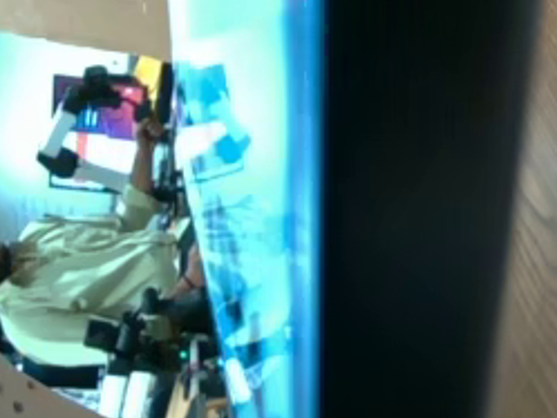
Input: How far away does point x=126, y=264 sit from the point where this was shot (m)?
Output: 1.890 m.
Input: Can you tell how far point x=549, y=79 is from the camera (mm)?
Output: 424 mm.
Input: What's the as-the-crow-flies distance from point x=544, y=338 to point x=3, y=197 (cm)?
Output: 343.5 cm.
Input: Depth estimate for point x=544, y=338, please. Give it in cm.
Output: 40.2 cm.
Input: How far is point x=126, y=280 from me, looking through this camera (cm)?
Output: 185.6 cm.
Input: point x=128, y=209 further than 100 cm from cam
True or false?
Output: True.
